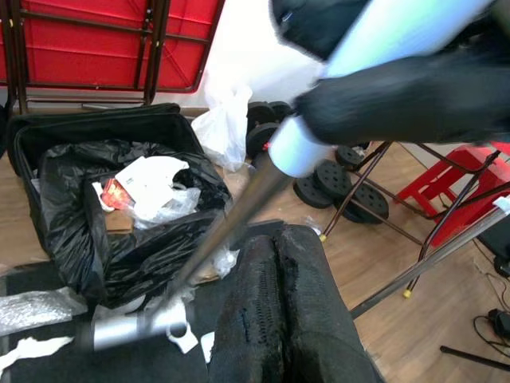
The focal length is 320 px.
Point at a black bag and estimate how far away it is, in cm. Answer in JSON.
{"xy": [75, 151], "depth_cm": 77.3}
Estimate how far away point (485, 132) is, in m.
0.093
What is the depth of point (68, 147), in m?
0.759
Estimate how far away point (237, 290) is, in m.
0.072
